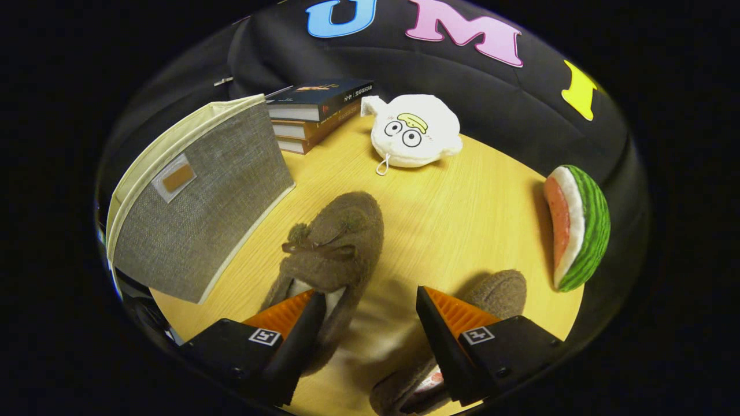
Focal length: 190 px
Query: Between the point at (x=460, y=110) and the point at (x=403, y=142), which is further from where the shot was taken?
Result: point at (x=460, y=110)
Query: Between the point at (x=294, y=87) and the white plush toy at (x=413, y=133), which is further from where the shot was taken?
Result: point at (x=294, y=87)
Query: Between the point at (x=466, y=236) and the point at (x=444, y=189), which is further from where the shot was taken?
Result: point at (x=444, y=189)
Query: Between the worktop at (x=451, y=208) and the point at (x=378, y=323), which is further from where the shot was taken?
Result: worktop at (x=451, y=208)
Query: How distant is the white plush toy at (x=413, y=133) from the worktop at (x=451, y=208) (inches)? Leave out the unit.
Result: 5.7
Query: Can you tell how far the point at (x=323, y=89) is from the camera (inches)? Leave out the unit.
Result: 11.8
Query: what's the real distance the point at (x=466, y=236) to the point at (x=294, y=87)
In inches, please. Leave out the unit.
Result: 20.3
